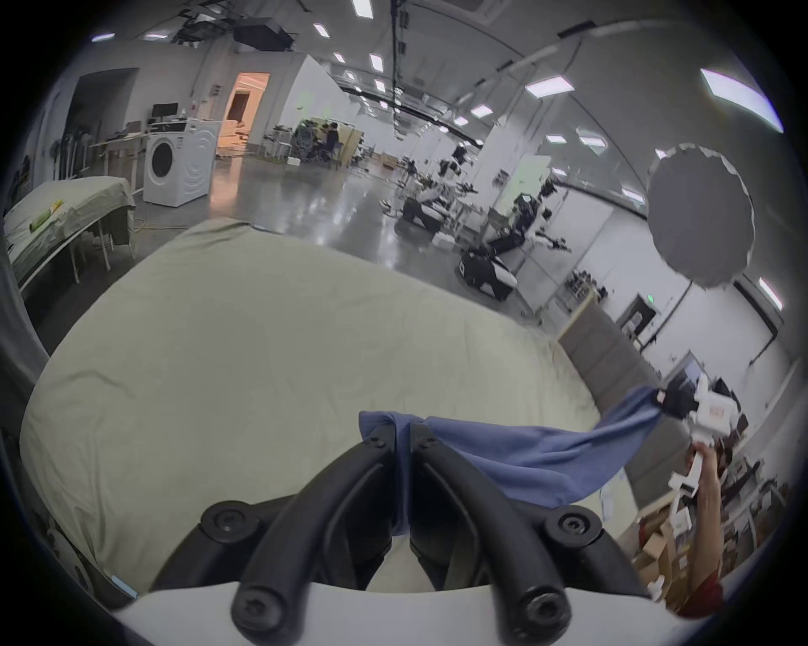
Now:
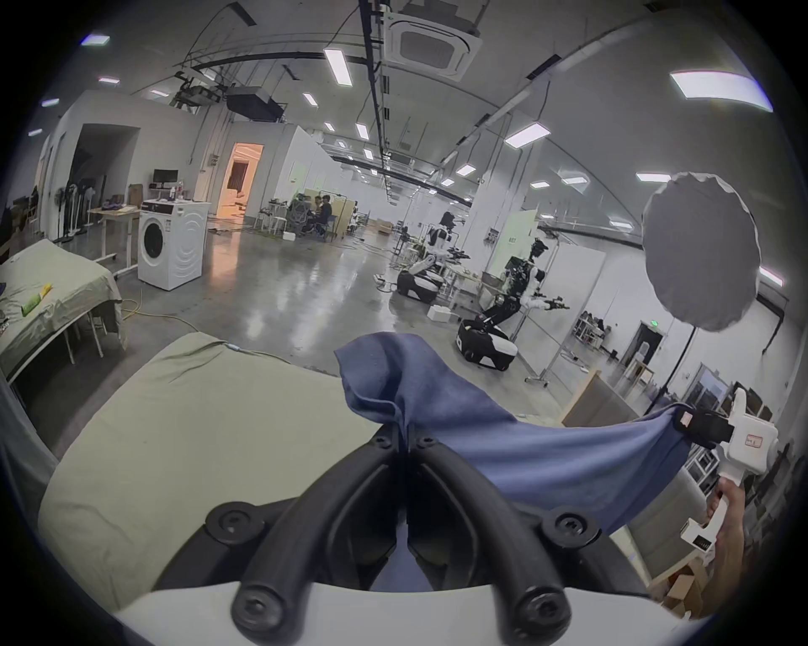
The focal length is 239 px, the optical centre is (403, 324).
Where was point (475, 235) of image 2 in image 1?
[485, 175]
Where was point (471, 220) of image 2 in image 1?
[481, 161]
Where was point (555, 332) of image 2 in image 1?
[554, 273]
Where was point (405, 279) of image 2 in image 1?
[411, 206]
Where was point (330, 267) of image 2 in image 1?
[334, 193]
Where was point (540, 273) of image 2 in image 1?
[548, 212]
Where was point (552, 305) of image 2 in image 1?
[555, 245]
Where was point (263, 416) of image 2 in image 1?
[294, 277]
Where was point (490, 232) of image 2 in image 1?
[500, 174]
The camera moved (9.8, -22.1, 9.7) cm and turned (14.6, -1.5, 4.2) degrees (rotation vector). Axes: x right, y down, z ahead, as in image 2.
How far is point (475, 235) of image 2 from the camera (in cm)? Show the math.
Match in image 1: (485, 175)
Lens distortion: too large to triangulate
Estimated depth ≈ 559.8 cm
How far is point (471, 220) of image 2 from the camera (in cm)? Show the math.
Match in image 1: (481, 161)
Lens distortion: too large to triangulate
Estimated depth ≈ 553.0 cm
